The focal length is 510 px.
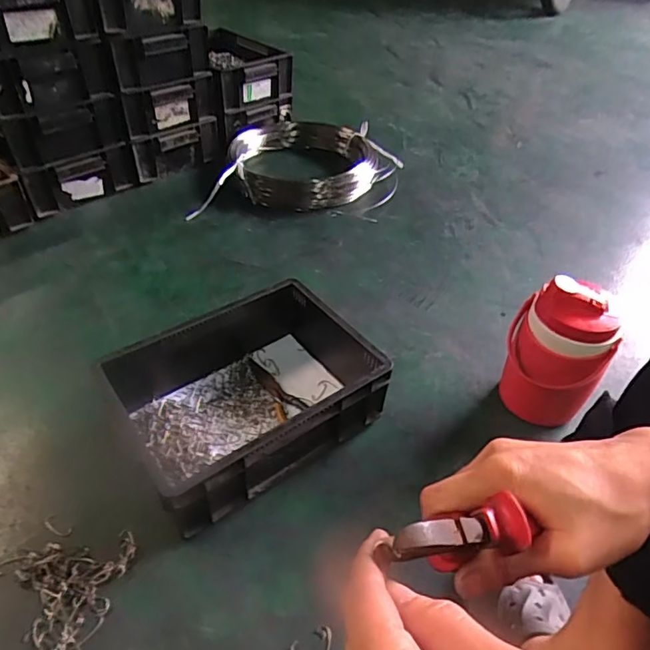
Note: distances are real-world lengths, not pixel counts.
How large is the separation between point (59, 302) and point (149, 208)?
0.386 meters

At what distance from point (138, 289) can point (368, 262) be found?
461 mm

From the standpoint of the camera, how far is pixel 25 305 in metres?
0.915

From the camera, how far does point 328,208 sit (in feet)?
3.977

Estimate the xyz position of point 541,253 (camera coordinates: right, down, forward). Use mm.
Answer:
(497, -164, 1164)

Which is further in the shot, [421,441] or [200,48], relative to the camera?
[200,48]

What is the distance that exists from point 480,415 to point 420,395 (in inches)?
3.73

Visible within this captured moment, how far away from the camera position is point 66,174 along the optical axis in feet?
3.679

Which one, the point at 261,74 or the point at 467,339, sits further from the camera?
the point at 261,74

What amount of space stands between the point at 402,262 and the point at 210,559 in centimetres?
68.4

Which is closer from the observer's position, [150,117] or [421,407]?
[421,407]

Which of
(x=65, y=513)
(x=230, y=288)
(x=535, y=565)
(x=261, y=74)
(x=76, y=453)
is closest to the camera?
(x=535, y=565)

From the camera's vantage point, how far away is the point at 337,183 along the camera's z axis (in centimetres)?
118.8

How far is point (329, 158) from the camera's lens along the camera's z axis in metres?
1.408

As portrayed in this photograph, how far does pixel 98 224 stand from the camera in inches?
45.32

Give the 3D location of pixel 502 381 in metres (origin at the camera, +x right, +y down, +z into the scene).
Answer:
(0.278, 0.089, 0.795)

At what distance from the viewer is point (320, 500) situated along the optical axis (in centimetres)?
66.7

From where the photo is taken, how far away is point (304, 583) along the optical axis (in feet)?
1.935

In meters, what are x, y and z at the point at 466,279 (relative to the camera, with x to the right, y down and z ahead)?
(0.284, -0.092, 1.021)

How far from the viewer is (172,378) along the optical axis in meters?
0.797

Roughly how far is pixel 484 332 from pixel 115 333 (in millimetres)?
651

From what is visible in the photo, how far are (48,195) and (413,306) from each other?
0.828m

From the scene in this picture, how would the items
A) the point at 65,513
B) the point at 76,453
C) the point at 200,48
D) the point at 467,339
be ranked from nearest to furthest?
1. the point at 65,513
2. the point at 76,453
3. the point at 467,339
4. the point at 200,48
